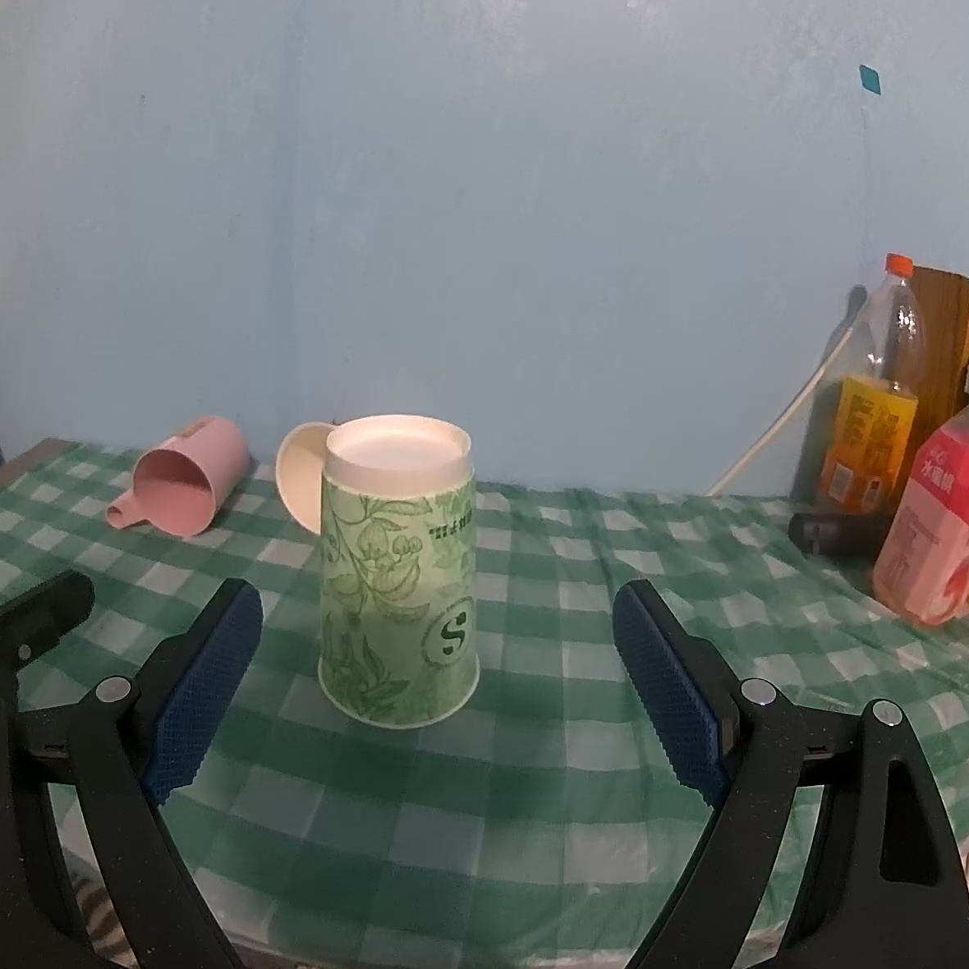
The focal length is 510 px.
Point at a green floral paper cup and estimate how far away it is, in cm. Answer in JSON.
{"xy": [400, 578], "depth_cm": 18.9}
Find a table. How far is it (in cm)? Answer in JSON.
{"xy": [542, 783], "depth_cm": 18.6}
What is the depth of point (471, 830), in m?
0.165
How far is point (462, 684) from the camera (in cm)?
22.9
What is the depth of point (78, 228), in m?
0.411
